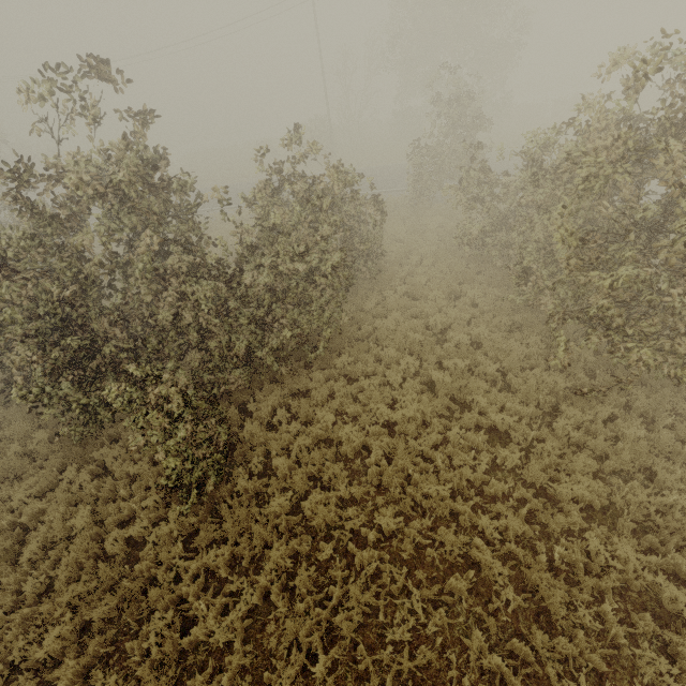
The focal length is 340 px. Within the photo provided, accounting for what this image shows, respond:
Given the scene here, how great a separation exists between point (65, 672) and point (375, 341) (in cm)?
953

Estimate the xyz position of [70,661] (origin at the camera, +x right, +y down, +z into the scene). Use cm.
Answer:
(-433, 506, 545)

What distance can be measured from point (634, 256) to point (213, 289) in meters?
8.83

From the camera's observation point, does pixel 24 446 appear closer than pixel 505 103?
Yes

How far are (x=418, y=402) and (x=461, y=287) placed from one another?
5.71 m

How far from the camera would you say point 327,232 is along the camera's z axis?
8555 mm

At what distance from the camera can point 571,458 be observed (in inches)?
266

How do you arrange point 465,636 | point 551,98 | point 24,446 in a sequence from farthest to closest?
point 551,98, point 24,446, point 465,636

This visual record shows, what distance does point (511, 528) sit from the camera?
6.10 meters

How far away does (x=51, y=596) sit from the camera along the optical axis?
6.13 m

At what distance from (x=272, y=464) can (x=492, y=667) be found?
5100mm

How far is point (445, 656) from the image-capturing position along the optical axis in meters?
5.15

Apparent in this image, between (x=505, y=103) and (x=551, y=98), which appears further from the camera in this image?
(x=551, y=98)

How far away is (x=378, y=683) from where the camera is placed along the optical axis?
198 inches

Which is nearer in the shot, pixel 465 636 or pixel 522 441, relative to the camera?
pixel 465 636

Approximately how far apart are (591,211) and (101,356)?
12130 mm

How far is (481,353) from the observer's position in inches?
395

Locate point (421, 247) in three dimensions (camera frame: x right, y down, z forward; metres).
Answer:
(3.60, -4.39, 15.68)

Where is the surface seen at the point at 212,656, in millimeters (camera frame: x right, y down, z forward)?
(-2113, 5088, 5566)

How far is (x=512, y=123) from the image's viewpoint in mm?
34531

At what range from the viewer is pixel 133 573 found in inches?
256

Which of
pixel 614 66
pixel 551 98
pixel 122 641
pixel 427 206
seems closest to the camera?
pixel 122 641
